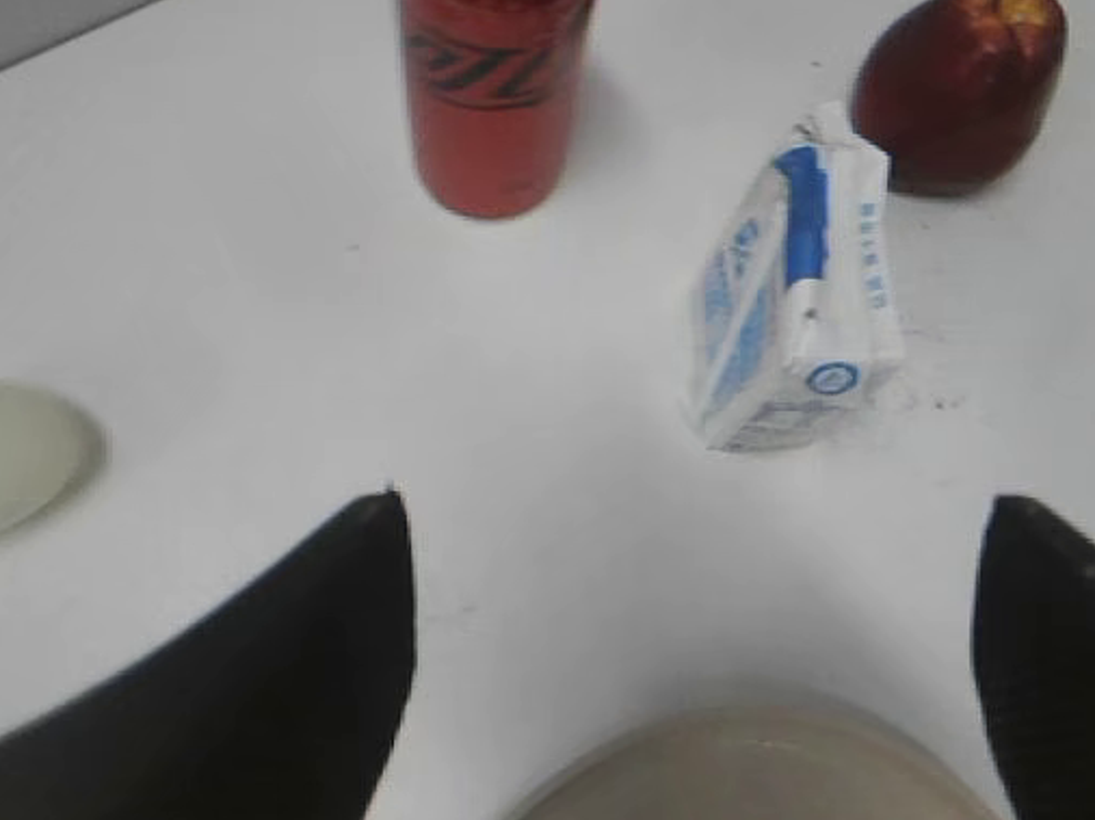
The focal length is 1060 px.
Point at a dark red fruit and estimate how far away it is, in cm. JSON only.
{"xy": [957, 78], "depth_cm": 37.5}
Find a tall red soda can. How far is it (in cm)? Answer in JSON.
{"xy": [494, 20], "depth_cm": 28.1}
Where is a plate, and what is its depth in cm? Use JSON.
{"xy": [756, 788], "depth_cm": 31.7}
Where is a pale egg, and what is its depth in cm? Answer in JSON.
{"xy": [18, 457], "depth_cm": 32.8}
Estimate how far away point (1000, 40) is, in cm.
36.5
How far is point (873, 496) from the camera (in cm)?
38.3
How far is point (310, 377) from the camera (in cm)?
35.6
